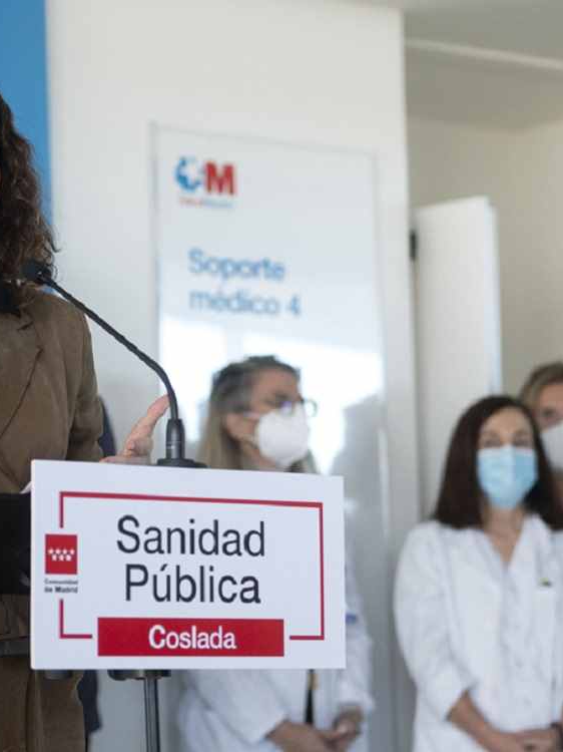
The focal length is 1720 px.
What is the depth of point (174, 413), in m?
1.942
